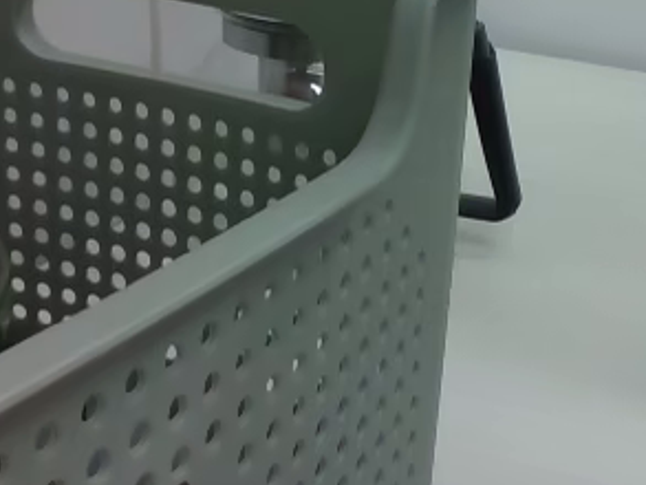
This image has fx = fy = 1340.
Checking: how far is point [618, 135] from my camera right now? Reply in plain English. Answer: Looks like 77.9 centimetres.
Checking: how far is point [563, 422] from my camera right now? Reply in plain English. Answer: Looks like 48.3 centimetres.
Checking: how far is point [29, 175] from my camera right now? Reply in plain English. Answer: Looks like 45.5 centimetres.
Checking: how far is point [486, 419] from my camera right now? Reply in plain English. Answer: Looks like 48.4 centimetres.
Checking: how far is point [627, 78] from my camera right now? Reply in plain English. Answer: Looks like 89.3 centimetres.
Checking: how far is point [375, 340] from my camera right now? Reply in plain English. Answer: Looks like 31.0 centimetres.
